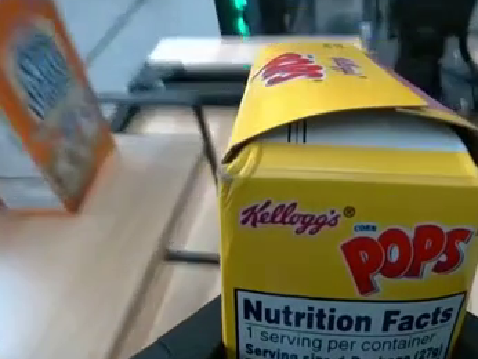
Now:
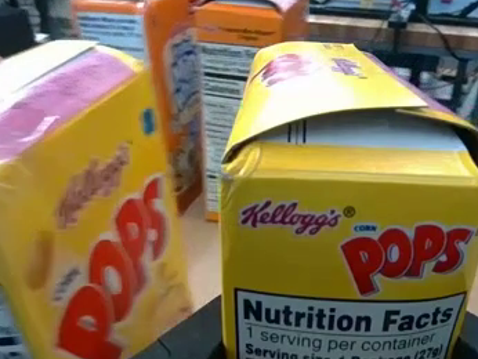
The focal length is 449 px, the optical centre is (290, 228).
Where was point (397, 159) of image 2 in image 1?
moved
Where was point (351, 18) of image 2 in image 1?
out of view
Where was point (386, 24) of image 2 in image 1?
out of view
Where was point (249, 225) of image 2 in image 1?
moved
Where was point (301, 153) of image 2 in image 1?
moved
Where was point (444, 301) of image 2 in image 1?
on the gripper
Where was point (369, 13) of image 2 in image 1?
out of view
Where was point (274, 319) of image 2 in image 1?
moved
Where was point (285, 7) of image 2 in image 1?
out of view
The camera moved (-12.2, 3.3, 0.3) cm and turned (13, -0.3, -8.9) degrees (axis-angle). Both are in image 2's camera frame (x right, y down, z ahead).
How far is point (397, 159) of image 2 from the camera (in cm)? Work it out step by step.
Same point in image 1: it moved, so can't triangulate
Estimated depth ≈ 6.3 cm
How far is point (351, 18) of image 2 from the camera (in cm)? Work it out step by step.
Same point in image 1: out of view, so can't triangulate
Estimated depth ≈ 154.6 cm
